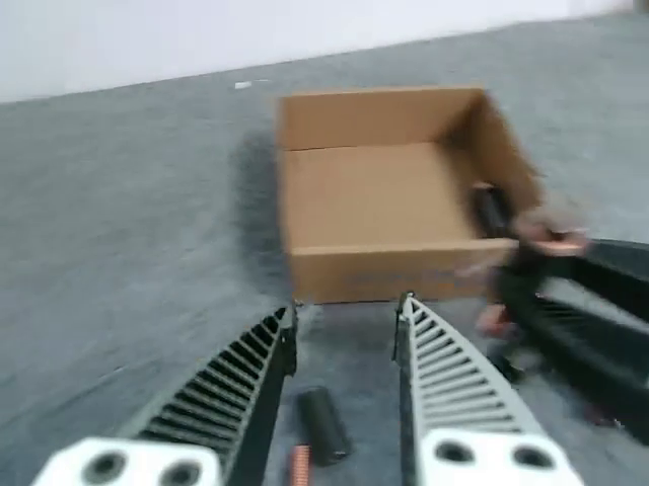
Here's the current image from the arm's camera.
how far away is the spot at x=200, y=301 from the camera in this shot 28.8 cm
Where along the depth axis is the spot at x=141, y=435, counting from the camera? 8.1 cm
The spot at x=120, y=173 is how far from the camera? 36.5 cm
distance from camera to the spot at x=80, y=183? 35.9 cm
What's the distance from my viewpoint to the spot at x=542, y=461? 7.5 cm
